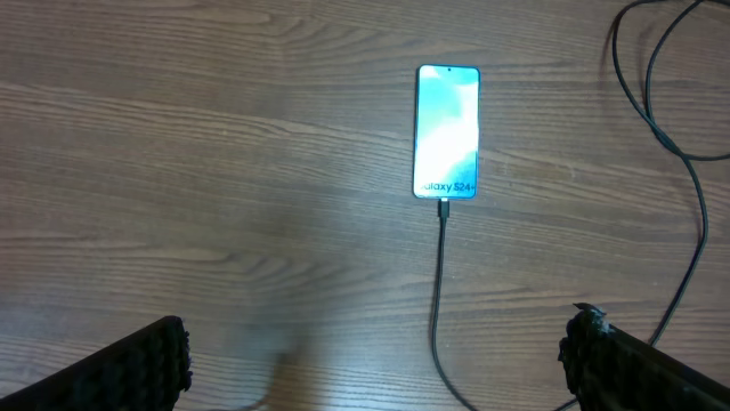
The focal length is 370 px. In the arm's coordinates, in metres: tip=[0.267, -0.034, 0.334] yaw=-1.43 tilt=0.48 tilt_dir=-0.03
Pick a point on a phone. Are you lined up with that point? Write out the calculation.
Phone: at (447, 90)
Spot straight below the gripper: (339, 240)
Gap right in the image ≈ 0.126 m
Gap up in the image ≈ 0.178 m
Image right, in the arm's axes = (cos(yaw), sin(yaw)) = (cos(-1.43), sin(-1.43)) = (0.140, -0.990)
Image up, in the arm's axes = (-sin(yaw), cos(yaw)) = (0.990, 0.140)
Move = gap right × image right + gap up × image up = 0.126 × (0.140, -0.990) + 0.178 × (0.990, 0.140) = (0.194, -0.100) m
Target = tip + move = (0.267, -0.034) + (0.194, -0.100) = (0.461, -0.134) m
Distance to move = √(0.194² + (-0.100)²) = 0.218 m
Lined up (within 0.02 m)? 0.218 ≥ 0.02, so no
